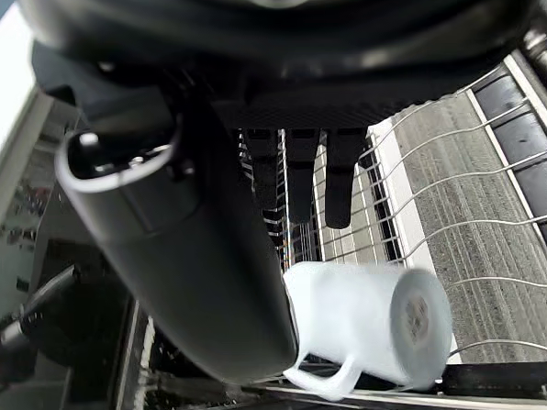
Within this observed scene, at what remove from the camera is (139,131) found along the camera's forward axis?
0.156 ft

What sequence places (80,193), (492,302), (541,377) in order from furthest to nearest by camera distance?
1. (492,302)
2. (541,377)
3. (80,193)

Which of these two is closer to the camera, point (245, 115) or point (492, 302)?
point (245, 115)

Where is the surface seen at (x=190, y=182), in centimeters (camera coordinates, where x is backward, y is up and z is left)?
(-4.6, 0.4, 1.4)

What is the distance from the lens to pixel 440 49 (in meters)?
0.047

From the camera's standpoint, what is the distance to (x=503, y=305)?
0.481 metres

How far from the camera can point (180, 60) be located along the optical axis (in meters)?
0.048

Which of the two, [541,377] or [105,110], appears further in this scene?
[541,377]

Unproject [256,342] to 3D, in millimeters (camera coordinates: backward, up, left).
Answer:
(-70, -34, 4)

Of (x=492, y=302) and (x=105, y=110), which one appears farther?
(x=492, y=302)

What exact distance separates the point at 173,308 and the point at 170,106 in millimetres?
38

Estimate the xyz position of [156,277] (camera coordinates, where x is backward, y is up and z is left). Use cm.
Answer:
(-5.2, -1.3, 2.1)

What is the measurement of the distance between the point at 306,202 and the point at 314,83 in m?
0.112

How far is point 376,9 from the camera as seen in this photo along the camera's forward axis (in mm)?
42

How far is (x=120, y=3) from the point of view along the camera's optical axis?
4.2cm

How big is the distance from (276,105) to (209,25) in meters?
0.023

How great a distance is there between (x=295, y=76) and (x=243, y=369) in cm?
7.2

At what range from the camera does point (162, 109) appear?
0.154 ft

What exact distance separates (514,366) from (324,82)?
8.66 inches

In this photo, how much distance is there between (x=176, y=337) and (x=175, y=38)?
0.059 metres

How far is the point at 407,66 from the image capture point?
50mm

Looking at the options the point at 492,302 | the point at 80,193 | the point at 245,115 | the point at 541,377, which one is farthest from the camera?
the point at 492,302

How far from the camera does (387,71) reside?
0.167 ft
